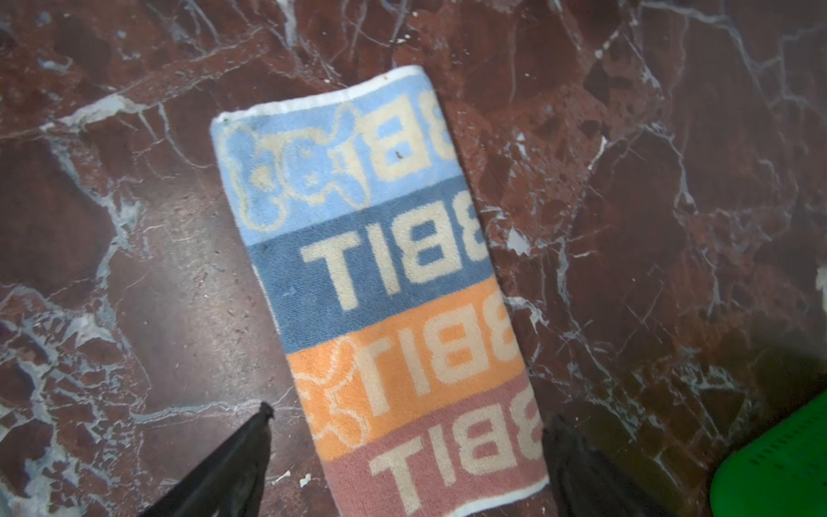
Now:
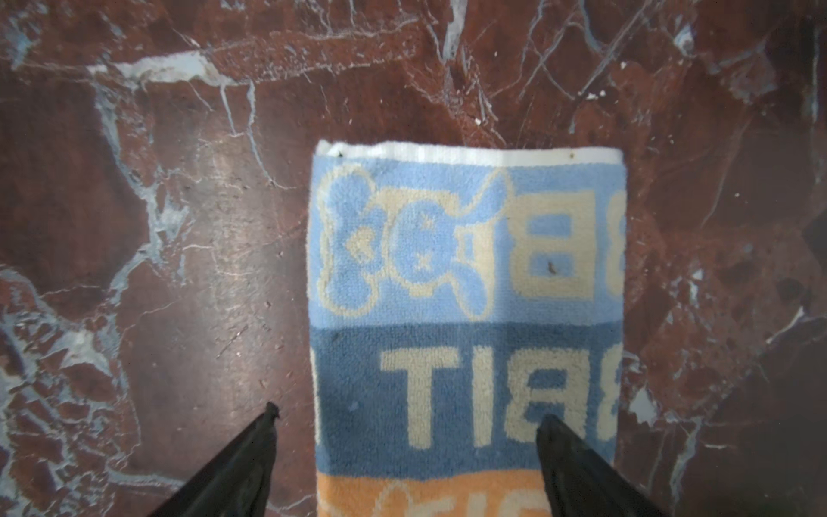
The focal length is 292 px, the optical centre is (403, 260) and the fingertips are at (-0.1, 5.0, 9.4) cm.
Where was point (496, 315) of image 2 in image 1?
[374, 199]
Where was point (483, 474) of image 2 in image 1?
[402, 314]
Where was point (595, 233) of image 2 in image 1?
[416, 121]
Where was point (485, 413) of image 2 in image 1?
[388, 269]
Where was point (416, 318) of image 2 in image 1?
[319, 218]
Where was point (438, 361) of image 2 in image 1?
[343, 244]
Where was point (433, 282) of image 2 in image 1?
[323, 191]
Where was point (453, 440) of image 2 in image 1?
[373, 295]
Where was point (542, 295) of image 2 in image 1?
[398, 175]
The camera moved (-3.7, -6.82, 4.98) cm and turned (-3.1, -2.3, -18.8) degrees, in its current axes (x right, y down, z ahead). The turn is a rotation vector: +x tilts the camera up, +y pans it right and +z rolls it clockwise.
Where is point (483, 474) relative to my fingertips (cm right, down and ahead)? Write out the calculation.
In image 1: (402, 314)
Lens distortion: small
With the camera's turn undone = (402, 314) rotated by (3.1, 2.3, 18.8) degrees = (399, 297)
Parallax in y = 297 - 474 = -177 px
Pixels from centre = 297 - 260 = 37 px
Depth = (focal length × move down - pixels from centre × move ahead) / parallax = (292 × (-6.82) - 37 × 4.98) / (-177) = (-1991.44 - 184.26) / (-177) = -2175.7 / (-177) = 12.3 cm
Right of the camera ≈ 3.4 cm
Down from the camera ≈ 8.5 cm
Offset = (right, down, depth) - fingertips = (3.4, 8.5, 12.3) - (-0.1, 5.0, 9.4) = (3.5, 3.5, 2.9) cm
Between the fingers? no
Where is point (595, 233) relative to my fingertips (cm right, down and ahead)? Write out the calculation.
In image 1: (416, 121)
Lens distortion: small
With the camera's turn undone = (416, 121) rotated by (3.1, 2.3, 18.8) degrees = (476, 115)
Parallax in x = 476 - 595 = -119 px
Pixels from centre = 476 - 403 = 73 px
Depth = (focal length × move right - pixels from centre × move ahead) / parallax = (292 × (-3.7) - 73 × 4.98) / (-119) = (-1080.4 - 363.54) / (-119) = -1443.94 / (-119) = 12.1 cm
Right of the camera = (x - centre x) × depth / focal length = (595 - 403) × 12.1 / 292 = 8.0 cm
Down from the camera = (y - centre y) × depth / focal length = (233 - 260) × 12.1 / 292 = -1.1 cm
Offset = (right, down, depth) - fingertips = (8.0, -1.1, 12.1) - (-0.1, 5.0, 9.4) = (8.1, -6.1, 2.7) cm
Between the fingers? no
